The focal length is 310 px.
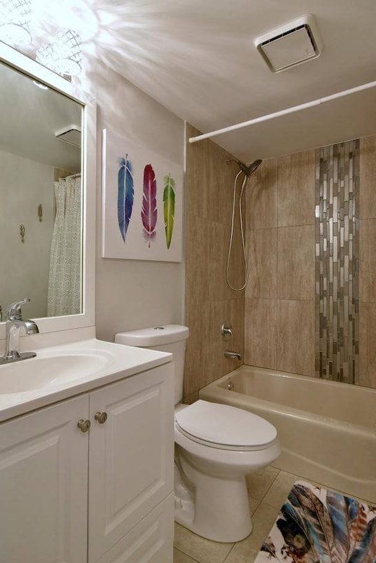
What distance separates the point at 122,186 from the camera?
1.56 meters

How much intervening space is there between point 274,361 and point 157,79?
88.8 inches

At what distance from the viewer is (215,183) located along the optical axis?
236 centimetres

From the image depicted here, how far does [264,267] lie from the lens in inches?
108

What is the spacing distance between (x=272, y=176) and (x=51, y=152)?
1.94 meters

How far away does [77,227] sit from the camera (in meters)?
1.40

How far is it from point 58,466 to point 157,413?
37cm

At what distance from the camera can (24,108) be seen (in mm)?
1221

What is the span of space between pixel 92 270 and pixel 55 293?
20 cm

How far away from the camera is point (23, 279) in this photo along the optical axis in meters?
1.22

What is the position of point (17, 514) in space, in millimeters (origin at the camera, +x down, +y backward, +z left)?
(509, -698, 374)

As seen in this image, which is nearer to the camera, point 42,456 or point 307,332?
point 42,456

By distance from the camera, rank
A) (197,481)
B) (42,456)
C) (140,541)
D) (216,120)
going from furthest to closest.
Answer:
1. (216,120)
2. (197,481)
3. (140,541)
4. (42,456)

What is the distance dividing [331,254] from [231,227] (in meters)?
0.82

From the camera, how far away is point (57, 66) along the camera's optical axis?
1262 millimetres

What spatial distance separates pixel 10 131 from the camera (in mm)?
1181

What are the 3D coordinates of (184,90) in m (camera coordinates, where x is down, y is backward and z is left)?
(-1.08, -1.72, 0.02)

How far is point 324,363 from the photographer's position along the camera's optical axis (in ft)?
8.13

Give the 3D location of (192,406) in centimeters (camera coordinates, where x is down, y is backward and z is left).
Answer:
(67, -170, -3)

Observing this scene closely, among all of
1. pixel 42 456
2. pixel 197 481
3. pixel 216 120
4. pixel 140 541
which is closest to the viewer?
pixel 42 456

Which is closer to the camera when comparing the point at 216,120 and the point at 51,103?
the point at 51,103

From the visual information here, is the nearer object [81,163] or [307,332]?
[81,163]

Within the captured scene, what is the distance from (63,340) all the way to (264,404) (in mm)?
1322
